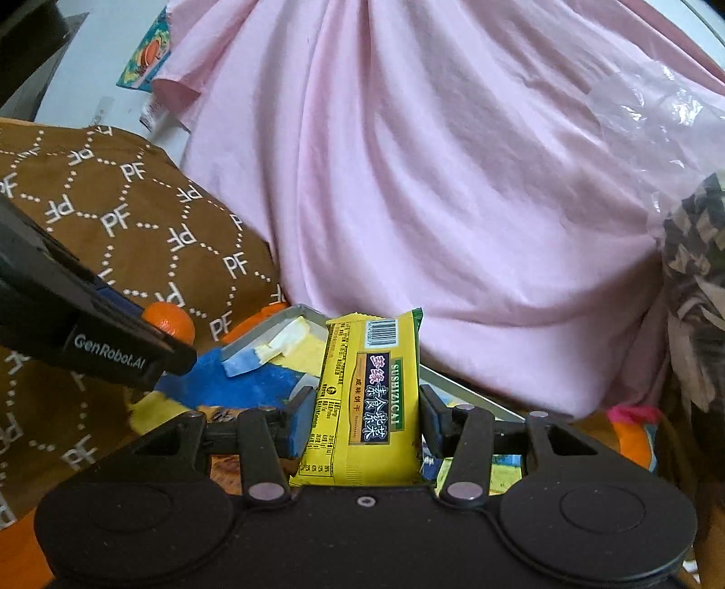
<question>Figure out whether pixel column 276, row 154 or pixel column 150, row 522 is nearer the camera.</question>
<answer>pixel column 150, row 522</answer>
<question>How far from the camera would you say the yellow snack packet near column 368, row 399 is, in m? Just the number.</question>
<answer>0.133</answer>
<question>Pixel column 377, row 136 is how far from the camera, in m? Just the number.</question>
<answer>0.404</answer>
